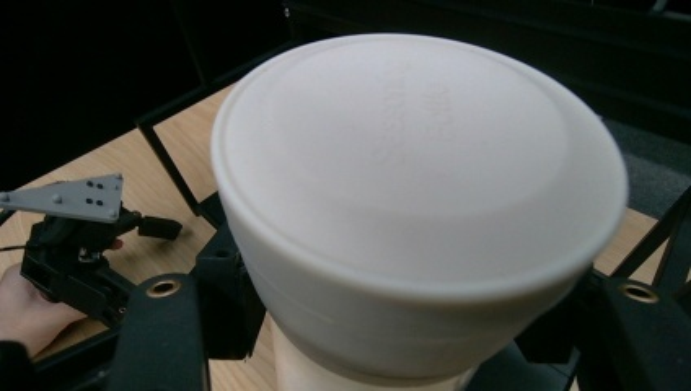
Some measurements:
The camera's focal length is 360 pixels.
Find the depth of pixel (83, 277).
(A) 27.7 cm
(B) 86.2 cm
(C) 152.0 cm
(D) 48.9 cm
A
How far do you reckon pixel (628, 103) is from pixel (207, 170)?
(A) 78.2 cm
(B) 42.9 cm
B
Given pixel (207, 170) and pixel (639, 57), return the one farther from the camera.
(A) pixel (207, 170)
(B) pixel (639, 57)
A
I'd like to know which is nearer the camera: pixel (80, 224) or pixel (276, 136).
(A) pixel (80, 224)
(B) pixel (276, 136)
B
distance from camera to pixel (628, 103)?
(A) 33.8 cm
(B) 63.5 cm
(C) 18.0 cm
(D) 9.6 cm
C
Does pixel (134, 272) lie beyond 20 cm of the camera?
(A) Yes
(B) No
A
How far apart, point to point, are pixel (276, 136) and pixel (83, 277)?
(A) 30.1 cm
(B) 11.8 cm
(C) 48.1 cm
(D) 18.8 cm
A
